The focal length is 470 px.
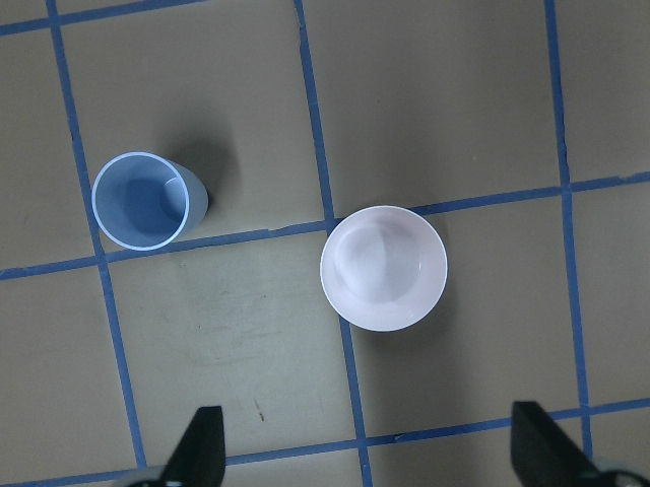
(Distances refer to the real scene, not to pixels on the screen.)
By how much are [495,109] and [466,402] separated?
0.305 m

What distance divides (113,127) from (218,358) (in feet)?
0.858

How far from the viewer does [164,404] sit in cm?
50.6

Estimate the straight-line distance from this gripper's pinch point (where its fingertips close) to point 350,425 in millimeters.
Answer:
372

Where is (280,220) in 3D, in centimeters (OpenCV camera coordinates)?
(-4.8, -2.6, 48.4)

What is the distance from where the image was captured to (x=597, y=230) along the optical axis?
480 mm

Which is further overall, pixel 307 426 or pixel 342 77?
pixel 307 426

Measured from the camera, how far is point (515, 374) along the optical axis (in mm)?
497

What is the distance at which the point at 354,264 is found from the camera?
48.5 cm

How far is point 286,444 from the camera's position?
509 mm

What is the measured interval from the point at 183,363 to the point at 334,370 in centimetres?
16.1

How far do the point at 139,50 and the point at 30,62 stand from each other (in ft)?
0.363

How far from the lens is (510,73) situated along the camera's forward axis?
465 mm

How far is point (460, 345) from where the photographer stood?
49.5 centimetres

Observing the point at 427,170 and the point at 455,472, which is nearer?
the point at 427,170

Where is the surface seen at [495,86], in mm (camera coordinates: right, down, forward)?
(166, -157, 466)

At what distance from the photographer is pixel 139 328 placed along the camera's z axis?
49.8cm

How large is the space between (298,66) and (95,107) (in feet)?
0.681

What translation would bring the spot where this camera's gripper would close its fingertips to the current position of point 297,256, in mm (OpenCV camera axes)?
(-44, -46, 327)

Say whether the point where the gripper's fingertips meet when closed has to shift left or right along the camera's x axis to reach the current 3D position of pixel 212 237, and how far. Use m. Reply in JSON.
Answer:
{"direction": "left", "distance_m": 0.131}

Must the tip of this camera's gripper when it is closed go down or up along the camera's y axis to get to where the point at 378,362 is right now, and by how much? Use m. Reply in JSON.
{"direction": "down", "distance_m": 0.067}

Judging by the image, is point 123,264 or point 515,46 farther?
point 123,264

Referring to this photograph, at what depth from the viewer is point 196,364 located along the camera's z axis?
0.501 m

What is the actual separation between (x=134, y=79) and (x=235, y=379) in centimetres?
32.5

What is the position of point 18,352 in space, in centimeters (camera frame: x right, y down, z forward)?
(-33.0, 11.5, 50.1)
